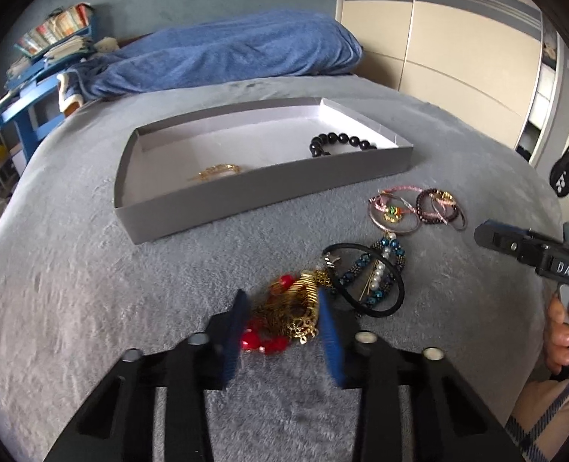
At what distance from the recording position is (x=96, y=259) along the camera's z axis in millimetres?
137

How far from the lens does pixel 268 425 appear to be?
77 mm

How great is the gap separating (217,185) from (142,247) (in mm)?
74

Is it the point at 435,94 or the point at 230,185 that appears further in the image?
the point at 435,94

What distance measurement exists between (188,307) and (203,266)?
0.030 m

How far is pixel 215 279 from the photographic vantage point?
13.4 centimetres

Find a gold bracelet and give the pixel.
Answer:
(218,170)

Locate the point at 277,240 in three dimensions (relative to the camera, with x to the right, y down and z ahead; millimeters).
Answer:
(-5, 6, 159)

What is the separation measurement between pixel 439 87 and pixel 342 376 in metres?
1.591

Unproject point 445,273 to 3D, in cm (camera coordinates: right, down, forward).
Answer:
(12.1, 3.1, 14.1)

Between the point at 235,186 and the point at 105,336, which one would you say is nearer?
the point at 105,336

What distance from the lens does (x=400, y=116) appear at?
45.5cm

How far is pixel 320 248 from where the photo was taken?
156 millimetres

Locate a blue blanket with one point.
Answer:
(227, 58)

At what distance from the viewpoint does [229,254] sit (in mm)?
148

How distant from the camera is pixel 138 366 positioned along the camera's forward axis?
0.055 meters

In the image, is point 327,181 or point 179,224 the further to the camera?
point 327,181

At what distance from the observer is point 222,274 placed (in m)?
0.137

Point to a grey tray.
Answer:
[245,195]

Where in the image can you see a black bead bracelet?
(342, 139)

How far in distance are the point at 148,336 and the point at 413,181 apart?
0.283 metres
